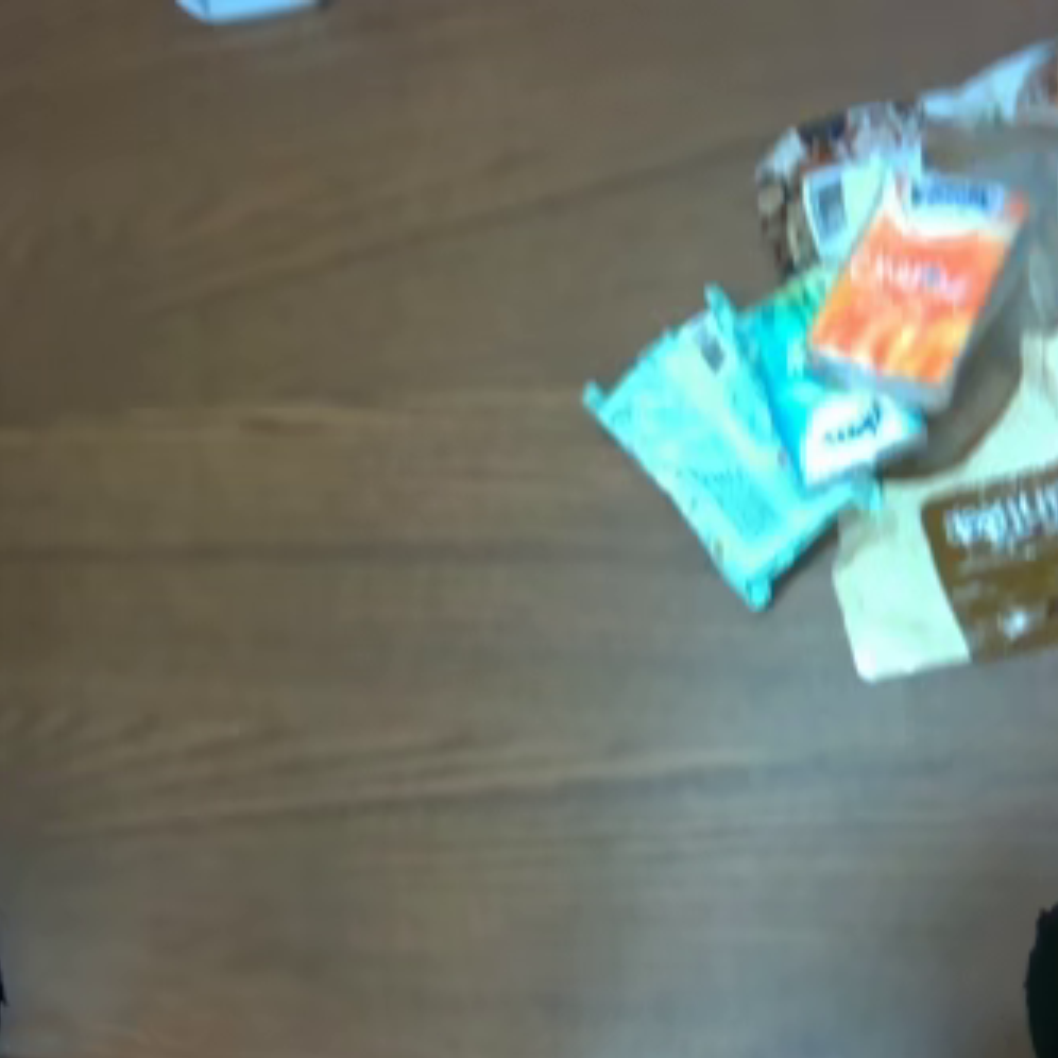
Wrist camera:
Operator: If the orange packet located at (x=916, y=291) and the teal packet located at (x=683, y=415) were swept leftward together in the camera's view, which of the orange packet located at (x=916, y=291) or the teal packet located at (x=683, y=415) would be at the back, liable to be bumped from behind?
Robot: the orange packet
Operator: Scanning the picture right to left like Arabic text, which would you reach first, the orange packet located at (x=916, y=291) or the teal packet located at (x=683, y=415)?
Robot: the orange packet
